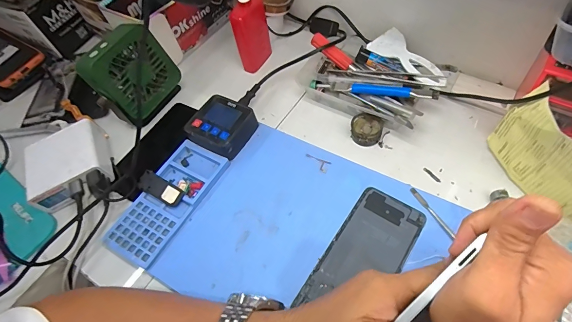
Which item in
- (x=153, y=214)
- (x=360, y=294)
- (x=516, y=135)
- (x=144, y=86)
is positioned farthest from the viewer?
(x=144, y=86)

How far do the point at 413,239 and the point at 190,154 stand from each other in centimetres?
28.7

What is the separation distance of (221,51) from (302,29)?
0.14 m

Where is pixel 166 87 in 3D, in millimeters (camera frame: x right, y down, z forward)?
(-167, -104, 487)

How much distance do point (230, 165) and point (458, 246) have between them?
0.28 m

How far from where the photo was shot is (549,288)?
17.8 centimetres

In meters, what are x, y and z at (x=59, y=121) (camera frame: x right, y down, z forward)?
(-0.311, -0.055, 0.491)

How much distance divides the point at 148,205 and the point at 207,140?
10.1 centimetres

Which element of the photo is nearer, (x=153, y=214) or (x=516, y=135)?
(x=516, y=135)

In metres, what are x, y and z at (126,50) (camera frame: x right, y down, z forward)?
(-0.200, -0.139, 0.439)

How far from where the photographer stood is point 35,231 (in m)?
0.45

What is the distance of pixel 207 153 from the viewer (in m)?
0.45

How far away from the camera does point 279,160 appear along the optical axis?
1.382 ft

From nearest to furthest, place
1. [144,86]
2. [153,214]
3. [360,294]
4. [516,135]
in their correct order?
[360,294] → [516,135] → [153,214] → [144,86]

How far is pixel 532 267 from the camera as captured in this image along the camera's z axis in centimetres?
18.3

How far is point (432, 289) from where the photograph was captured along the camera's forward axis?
218 millimetres

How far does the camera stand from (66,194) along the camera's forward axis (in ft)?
1.39

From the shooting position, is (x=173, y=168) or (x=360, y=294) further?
(x=173, y=168)

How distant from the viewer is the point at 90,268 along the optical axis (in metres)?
0.40

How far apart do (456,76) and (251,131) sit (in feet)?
0.99

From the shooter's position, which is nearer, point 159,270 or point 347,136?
point 159,270

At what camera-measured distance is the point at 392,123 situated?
43.3cm

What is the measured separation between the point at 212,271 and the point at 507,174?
34.6 cm
